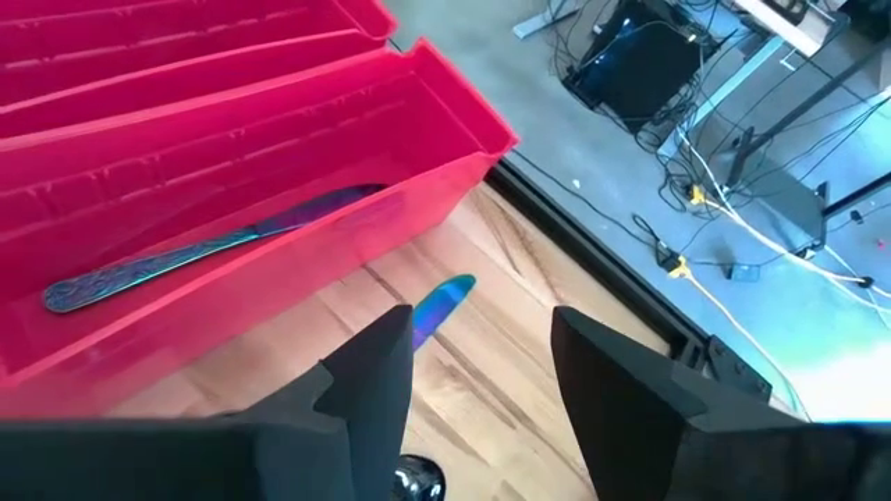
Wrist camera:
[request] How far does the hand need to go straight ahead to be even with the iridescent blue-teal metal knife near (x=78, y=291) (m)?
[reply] About 0.132 metres along the axis.
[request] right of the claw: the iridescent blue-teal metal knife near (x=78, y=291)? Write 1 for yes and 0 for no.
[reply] 0
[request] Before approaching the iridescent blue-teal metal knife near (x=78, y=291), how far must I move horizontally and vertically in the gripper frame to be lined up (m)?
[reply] You'd move 0.217 metres left and 0.056 metres down.
